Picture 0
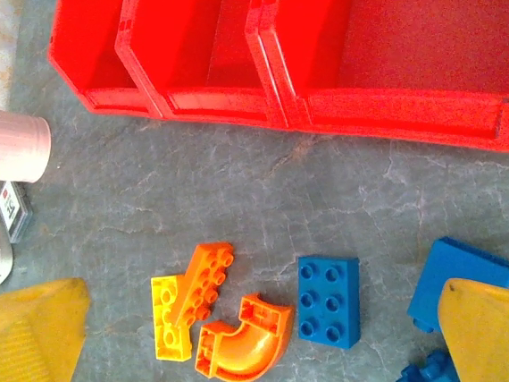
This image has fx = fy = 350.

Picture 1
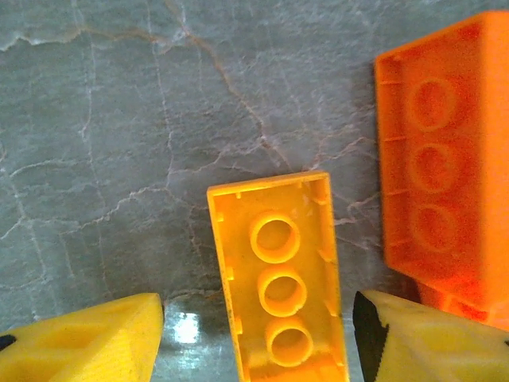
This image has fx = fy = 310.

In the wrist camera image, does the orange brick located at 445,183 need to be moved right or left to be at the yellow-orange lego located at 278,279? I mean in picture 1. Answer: left
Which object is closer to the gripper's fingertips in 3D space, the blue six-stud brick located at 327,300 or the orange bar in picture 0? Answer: the blue six-stud brick
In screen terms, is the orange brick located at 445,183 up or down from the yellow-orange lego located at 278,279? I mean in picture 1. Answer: up
